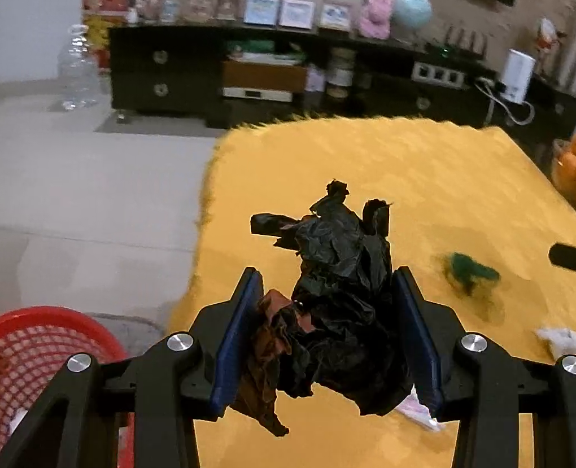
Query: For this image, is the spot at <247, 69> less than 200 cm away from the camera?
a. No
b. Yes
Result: b.
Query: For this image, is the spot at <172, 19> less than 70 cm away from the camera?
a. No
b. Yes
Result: a.
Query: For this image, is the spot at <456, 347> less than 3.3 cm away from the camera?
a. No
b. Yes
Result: a.
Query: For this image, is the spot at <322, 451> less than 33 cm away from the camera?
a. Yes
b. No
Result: a.
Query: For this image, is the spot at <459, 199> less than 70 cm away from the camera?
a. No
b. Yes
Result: b.
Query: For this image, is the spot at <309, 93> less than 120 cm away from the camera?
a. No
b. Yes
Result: a.
